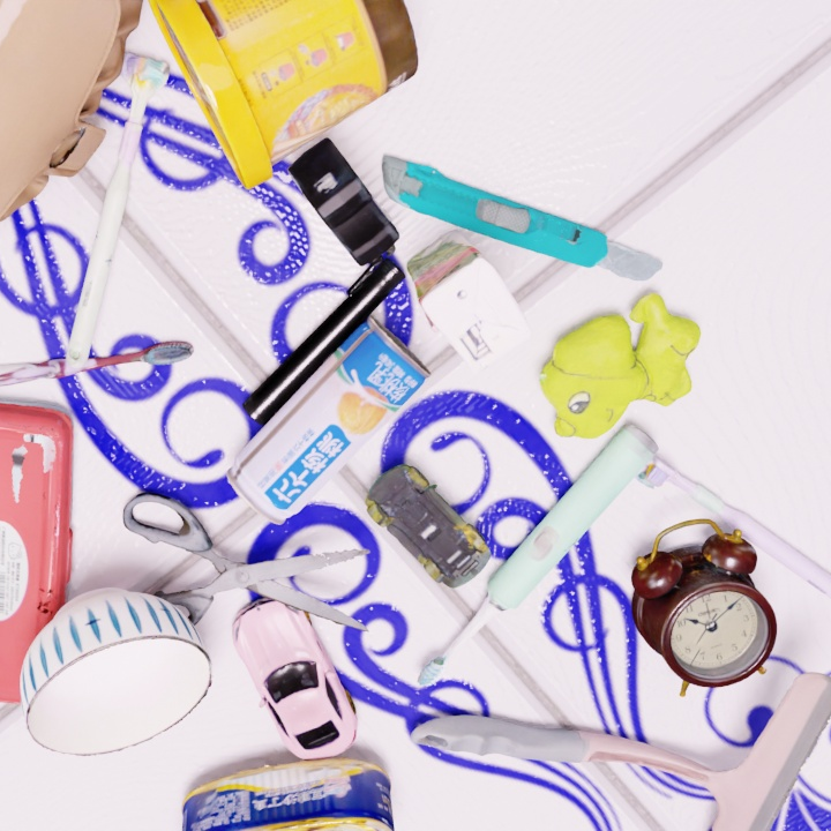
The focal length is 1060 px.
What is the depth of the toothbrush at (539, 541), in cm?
69.8
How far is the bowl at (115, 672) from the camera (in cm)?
66.3
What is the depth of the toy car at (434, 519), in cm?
68.4
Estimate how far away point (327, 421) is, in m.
0.63
